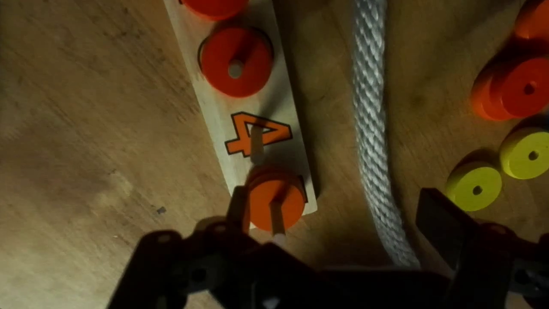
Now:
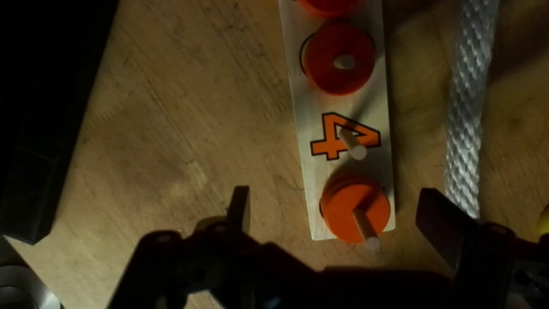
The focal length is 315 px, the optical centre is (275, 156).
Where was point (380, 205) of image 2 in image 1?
[294, 195]
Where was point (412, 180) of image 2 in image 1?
[330, 162]
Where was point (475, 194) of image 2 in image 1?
[384, 171]
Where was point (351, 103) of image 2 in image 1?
[257, 101]
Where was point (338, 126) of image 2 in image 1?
[249, 124]
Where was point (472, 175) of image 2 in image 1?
[380, 155]
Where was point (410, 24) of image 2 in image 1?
[307, 16]
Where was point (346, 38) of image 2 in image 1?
[238, 41]
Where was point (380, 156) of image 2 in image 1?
[293, 147]
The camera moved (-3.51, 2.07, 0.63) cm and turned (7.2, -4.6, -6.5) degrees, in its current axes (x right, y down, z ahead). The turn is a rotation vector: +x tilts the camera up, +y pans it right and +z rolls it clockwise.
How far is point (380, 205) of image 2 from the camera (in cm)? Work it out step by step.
In image 1: (294, 195)
Lens distortion: small
Corrected for the turn = (294, 195) rotated by (-7.2, 4.6, 6.5) degrees = (313, 240)
Shift in x = 313 − 380 = -67 px
Pixels from centre = 313 − 275 = 38 px
Depth = (focal length × move right − pixels from centre × move ahead) ÷ shift = (315 × (-3.51) − 38 × 0.63) ÷ (-67) = (-1105.65 − 23.94) ÷ (-67) = -1129.59 ÷ (-67) = 16.9 cm
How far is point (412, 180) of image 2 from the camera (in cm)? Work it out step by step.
In image 1: (330, 162)
Lens distortion: small
Corrected for the turn = (330, 162) rotated by (-7.2, 4.6, 6.5) degrees = (354, 210)
Shift in x = 354 − 412 = -58 px
Pixels from centre = 354 − 275 = 79 px
Depth = (focal length × move right − pixels from centre × move ahead) ÷ shift = (315 × (-3.51) − 79 × 0.63) ÷ (-58) = (-1105.65 − 49.77) ÷ (-58) = -1155.42 ÷ (-58) = 19.9 cm
